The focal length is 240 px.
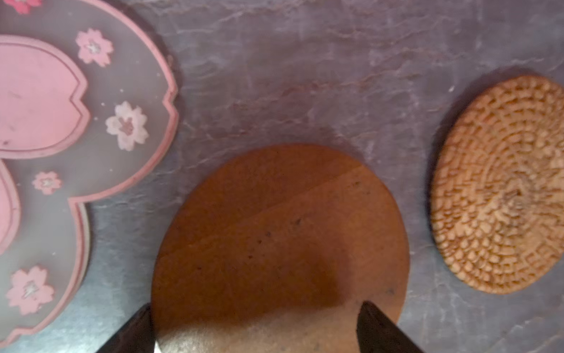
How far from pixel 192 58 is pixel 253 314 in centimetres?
9.4

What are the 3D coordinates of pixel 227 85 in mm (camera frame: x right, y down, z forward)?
(-22, -33, 94)

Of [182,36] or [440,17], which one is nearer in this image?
[182,36]

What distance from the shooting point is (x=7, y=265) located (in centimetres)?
7.2

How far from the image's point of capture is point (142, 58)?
82mm

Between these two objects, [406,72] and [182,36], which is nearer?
[182,36]

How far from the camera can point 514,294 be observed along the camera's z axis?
0.517ft

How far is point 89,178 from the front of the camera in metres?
0.079

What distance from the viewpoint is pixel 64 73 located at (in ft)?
0.243

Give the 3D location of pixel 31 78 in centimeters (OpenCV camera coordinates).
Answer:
(-8.3, -3.0, 7.1)

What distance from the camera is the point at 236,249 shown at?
0.289 feet

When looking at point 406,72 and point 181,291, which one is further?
point 406,72

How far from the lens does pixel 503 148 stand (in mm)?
137

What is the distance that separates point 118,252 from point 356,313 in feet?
0.327

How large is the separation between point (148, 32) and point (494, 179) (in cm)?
17.3

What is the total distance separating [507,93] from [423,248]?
8.1 centimetres

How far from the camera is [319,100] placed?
10.7 cm

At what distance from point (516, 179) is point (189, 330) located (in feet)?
0.573

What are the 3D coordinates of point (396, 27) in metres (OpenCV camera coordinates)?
(0.051, -0.063, 0.117)

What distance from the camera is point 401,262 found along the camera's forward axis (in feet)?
0.369

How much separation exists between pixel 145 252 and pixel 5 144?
5.7 cm
